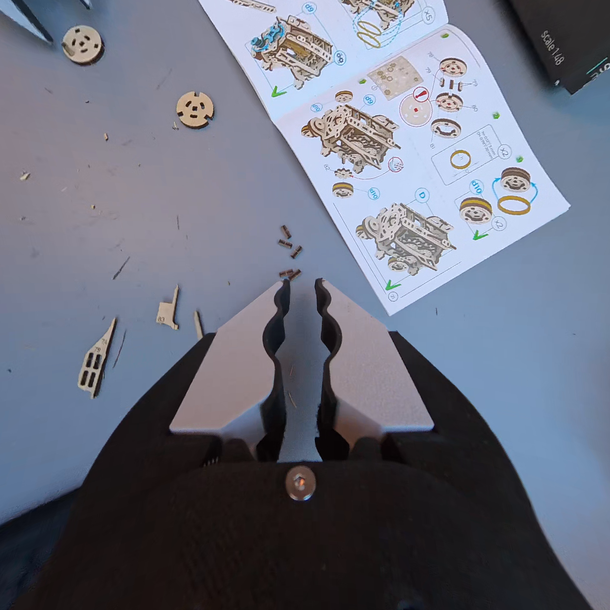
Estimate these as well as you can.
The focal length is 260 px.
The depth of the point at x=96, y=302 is 16.5 cm.
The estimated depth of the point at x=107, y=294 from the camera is 16.5 cm.
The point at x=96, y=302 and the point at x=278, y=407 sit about 15.7 cm from each other.
